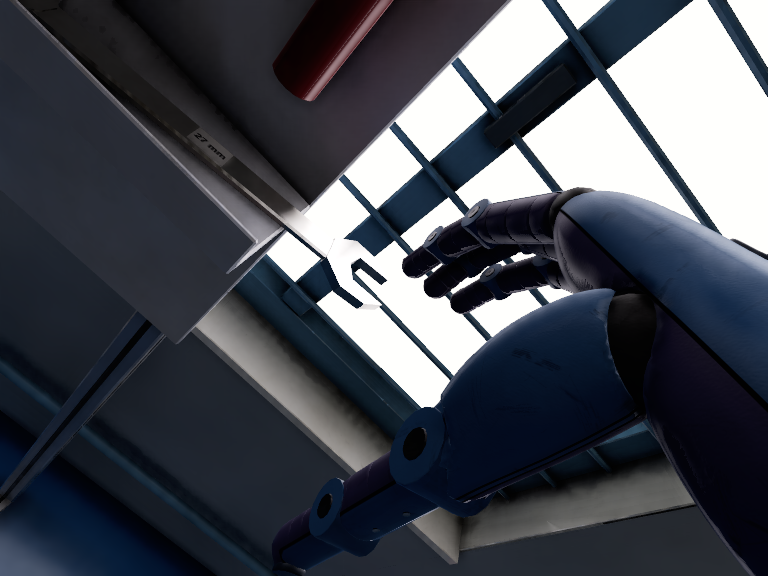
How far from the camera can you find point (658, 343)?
7.2 cm

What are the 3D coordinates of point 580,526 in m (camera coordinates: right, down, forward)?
(0.305, 0.371, 0.653)

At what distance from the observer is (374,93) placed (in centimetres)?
27.2

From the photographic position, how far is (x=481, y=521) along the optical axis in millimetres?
797

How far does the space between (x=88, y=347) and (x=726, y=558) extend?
1101 millimetres

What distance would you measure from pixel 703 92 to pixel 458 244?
447 mm

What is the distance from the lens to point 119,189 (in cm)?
37.7

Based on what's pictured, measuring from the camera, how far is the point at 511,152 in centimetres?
53.8

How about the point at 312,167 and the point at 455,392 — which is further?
the point at 312,167

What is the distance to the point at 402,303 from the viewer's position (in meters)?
0.708

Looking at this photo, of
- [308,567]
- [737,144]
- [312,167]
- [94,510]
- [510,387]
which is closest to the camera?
[510,387]

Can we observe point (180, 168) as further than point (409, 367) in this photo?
No

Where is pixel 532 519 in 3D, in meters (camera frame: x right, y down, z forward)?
(0.255, 0.398, 0.721)

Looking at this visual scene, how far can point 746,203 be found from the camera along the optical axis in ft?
1.613

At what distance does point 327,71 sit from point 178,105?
0.115 m

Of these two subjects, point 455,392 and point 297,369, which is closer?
point 455,392

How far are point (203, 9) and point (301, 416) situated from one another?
576 mm

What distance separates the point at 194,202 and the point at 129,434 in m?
0.918

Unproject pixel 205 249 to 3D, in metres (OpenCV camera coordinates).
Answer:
(-0.103, -0.022, 0.243)

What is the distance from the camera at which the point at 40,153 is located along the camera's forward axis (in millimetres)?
383

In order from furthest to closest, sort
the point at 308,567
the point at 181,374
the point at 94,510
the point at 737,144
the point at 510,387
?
the point at 94,510 → the point at 181,374 → the point at 737,144 → the point at 308,567 → the point at 510,387

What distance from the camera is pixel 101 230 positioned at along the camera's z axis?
0.411 metres

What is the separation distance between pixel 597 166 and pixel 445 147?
0.618 ft
